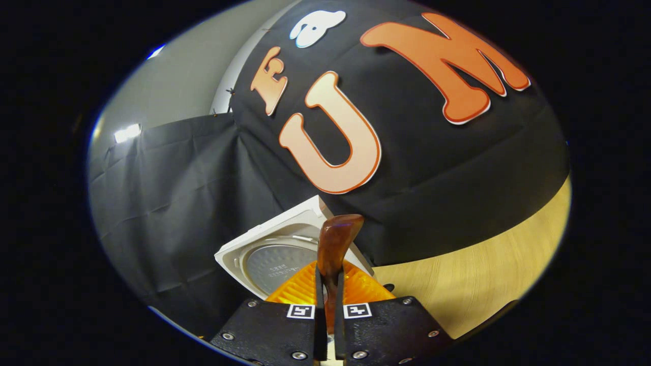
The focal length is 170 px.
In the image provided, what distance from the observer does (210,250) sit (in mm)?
583

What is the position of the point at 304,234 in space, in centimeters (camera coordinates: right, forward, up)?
(-2.5, 17.8, -6.1)

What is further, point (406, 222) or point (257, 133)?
point (257, 133)

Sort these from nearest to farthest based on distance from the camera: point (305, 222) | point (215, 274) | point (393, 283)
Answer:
point (305, 222)
point (393, 283)
point (215, 274)

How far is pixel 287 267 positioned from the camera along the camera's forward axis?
0.20 m

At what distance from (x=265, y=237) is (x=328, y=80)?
0.41 m

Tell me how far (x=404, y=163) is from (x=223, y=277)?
0.89 meters

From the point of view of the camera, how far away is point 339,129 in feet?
1.25

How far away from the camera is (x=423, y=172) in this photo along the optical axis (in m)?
0.31

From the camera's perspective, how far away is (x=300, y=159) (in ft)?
1.70

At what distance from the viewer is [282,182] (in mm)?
649

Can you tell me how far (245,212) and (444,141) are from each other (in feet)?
2.67

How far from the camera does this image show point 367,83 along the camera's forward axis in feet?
0.92

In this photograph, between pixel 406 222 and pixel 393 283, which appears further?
pixel 393 283

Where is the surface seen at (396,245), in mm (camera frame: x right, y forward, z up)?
(231, 473, -218)

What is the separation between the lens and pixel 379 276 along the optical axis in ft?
1.77

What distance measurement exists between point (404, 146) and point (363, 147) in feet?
0.32

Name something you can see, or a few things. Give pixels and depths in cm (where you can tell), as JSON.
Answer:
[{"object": "lid", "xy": [275, 256], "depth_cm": 19.3}, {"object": "spoon handle", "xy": [333, 249], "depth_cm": 10.1}, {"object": "table", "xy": [483, 279]}]
